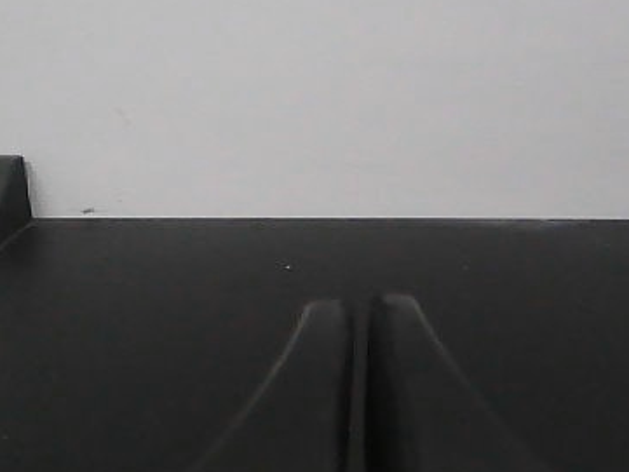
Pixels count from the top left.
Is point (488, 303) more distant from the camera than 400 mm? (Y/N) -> Y
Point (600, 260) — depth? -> 78.4 cm
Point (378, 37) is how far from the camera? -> 83.0 cm
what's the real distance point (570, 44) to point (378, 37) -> 18.8 cm
